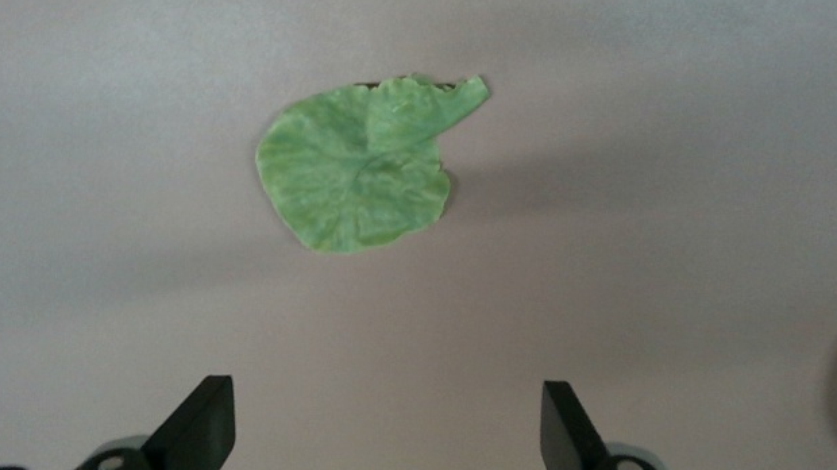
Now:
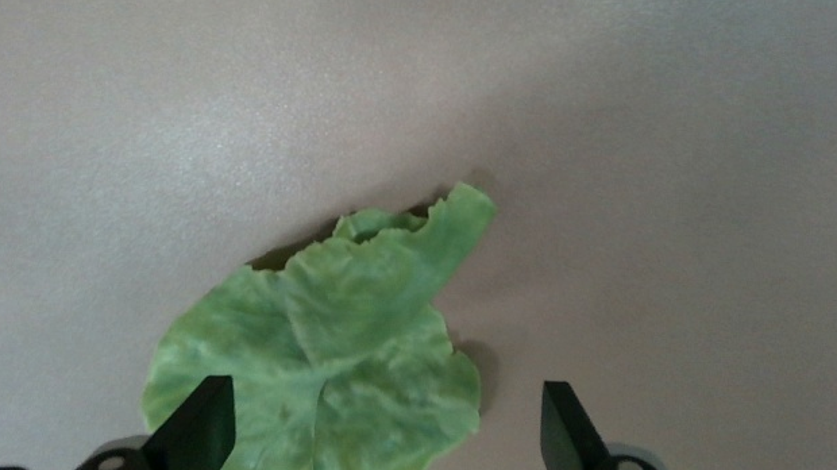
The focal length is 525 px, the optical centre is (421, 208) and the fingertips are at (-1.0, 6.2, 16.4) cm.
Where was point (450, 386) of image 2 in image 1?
[432, 188]
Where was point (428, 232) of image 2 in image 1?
[451, 95]
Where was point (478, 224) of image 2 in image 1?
[477, 101]
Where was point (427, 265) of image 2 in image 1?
[446, 112]
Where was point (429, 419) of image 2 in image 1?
[411, 209]
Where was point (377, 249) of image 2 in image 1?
[425, 92]
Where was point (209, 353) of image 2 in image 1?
[310, 126]
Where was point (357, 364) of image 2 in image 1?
[383, 162]
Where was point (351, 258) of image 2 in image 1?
[412, 92]
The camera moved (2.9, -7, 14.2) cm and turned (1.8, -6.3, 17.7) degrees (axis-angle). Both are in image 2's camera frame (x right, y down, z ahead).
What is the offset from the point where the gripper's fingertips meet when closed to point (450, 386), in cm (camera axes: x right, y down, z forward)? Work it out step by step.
In image 1: (432, 188)
Lens distortion: small
With the camera's turn undone = (432, 188) rotated by (-1.8, 6.3, -17.7) degrees = (485, 193)
Disparity in y = 193 - 386 = -193 px
Pixels from centre = 193 - 208 = -15 px
Depth = (focal length × move down - pixels from centre × move ahead) / disparity = (525 × (-7) - (-15) × 14.2) / (-193) = (-3675 - (-213)) / (-193) = -3462 / (-193) = 17.9 cm
Right of the camera = (x - centre x) × depth / focal length = (450 - 421) × 17.9 / 525 = 1.0 cm
Down from the camera = (y - centre y) × depth / focal length = (386 - 208) × 17.9 / 525 = 6.1 cm
From the fingertips = (right, down, depth) - fingertips = (1.0, 6.1, 17.9) - (-1.0, 6.2, 16.4) = (2.0, -0.1, 1.5) cm
Between the fingers? no
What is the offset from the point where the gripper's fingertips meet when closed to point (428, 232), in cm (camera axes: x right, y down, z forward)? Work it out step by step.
In image 1: (451, 95)
Lens distortion: small
With the camera's turn undone = (451, 95) rotated by (-1.8, 6.3, -17.7) degrees = (475, 98)
Disparity in y = 98 - 232 = -134 px
Pixels from centre = 98 - 208 = -110 px
Depth = (focal length × move down - pixels from centre × move ahead) / disparity = (525 × (-7) - (-110) × 14.2) / (-134) = (-3675 - (-1562)) / (-134) = -2113 / (-134) = 15.8 cm
Right of the camera = (x - centre x) × depth / focal length = (428 - 421) × 15.8 / 525 = 0.2 cm
Down from the camera = (y - centre y) × depth / focal length = (232 - 208) × 15.8 / 525 = 0.7 cm
From the fingertips = (right, down, depth) - fingertips = (0.2, 0.7, 15.8) - (-1.0, 6.2, 16.4) = (1.2, -5.5, -0.6) cm
Between the fingers? no
